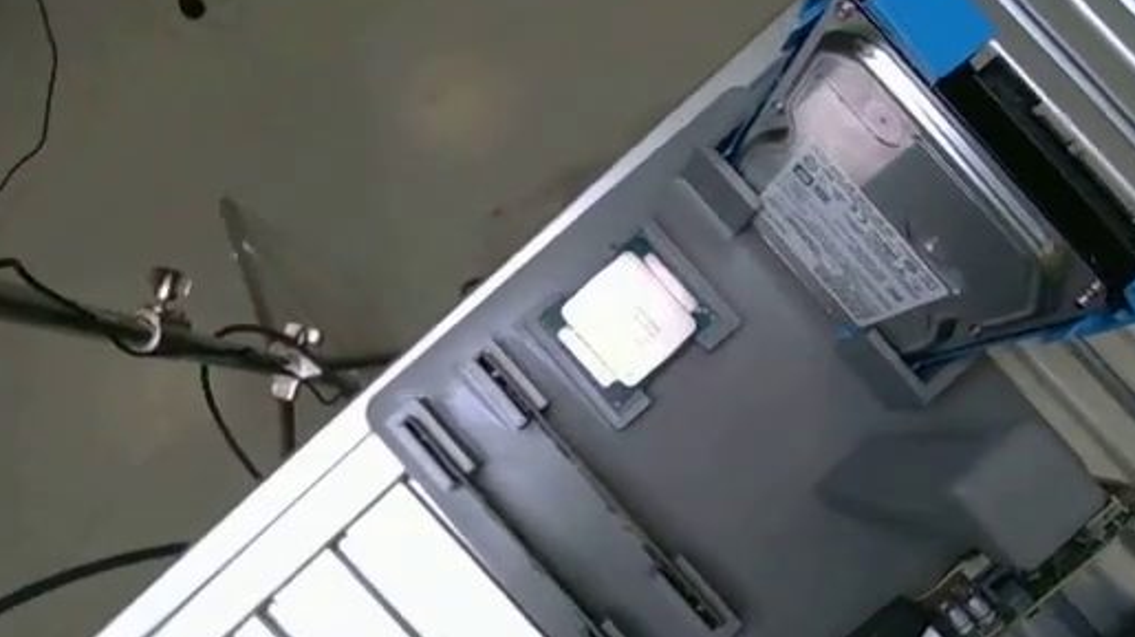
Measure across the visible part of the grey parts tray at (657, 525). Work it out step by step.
Real span ≈ 16.9 cm
Opposite edges: (522, 605), (836, 326)
Span in the image = √((836 - 522)² + (605 - 326)²) = 420 px
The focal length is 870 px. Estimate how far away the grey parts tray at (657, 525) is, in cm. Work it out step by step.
Depth = focal length × real span / span in the image = 870 × 16.9 / 420 = 35.0 cm
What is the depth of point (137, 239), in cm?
122.9
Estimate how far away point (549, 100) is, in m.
1.252
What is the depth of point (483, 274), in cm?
123.4
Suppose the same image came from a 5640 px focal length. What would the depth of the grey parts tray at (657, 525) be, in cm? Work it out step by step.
Depth = focal length × real span / span in the image = 5640 × 16.9 / 420 = 226.9 cm
